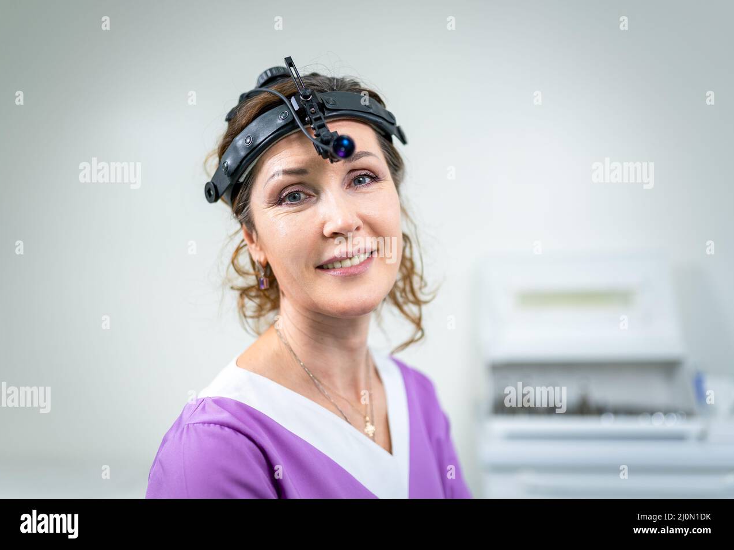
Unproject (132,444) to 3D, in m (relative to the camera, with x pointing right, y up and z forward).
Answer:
(-0.47, -0.34, 1.15)

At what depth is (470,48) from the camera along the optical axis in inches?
48.7

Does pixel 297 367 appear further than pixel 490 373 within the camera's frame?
No

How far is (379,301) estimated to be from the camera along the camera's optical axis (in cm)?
74

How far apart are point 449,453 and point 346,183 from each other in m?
0.52

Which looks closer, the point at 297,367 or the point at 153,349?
the point at 297,367

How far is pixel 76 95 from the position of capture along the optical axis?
947mm

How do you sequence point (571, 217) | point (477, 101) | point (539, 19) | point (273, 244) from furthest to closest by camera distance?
point (571, 217)
point (477, 101)
point (539, 19)
point (273, 244)

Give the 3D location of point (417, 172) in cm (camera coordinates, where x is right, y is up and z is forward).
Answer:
(13, 27, 149)

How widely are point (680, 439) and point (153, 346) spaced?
1.41 metres

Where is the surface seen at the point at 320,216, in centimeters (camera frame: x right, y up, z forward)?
(-6, 7, 71)

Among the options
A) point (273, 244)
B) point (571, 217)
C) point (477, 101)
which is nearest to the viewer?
point (273, 244)

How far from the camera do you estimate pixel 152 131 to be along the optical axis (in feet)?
3.34

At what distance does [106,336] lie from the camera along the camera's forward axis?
3.70 ft

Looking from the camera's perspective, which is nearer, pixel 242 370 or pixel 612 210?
pixel 242 370

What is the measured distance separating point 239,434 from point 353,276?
0.77 feet

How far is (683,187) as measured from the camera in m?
1.68

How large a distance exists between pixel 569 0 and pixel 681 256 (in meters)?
1.15

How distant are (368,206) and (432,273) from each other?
640 mm

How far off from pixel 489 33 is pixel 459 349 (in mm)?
1057

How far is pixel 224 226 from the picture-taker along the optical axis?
1056mm

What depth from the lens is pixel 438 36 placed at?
112cm

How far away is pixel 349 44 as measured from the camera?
0.99 m
